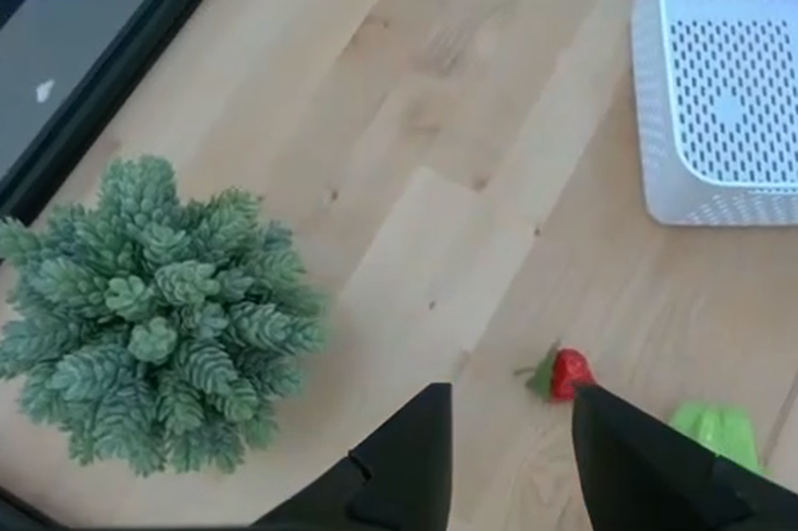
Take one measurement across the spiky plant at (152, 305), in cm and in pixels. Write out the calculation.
True span ≈ 14.3 cm
Endpoints: (148, 157), (157, 471)
Span in the image = √((157 - 148)² + (471 - 157)²) = 314 px
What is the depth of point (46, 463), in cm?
34.5
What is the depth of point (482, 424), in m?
0.352
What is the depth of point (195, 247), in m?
0.255
